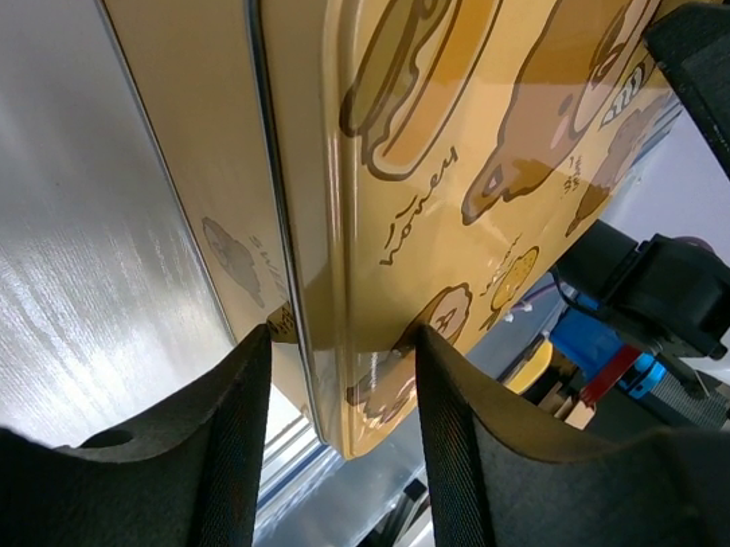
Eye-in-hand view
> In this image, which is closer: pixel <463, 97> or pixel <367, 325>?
Of pixel <463, 97> and pixel <367, 325>, the camera is closer to pixel <463, 97>.
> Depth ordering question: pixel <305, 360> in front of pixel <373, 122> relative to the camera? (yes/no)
no
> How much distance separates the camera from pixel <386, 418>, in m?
Pixel <386, 418> is at a depth of 0.175 metres.
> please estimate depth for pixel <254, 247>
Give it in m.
The scene depth at pixel <254, 247> is 0.117 metres.
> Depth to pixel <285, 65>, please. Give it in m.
Pixel <285, 65> sits 0.070 metres from the camera.
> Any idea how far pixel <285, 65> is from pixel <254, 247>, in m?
Pixel <285, 65> and pixel <254, 247> are 0.054 metres apart.
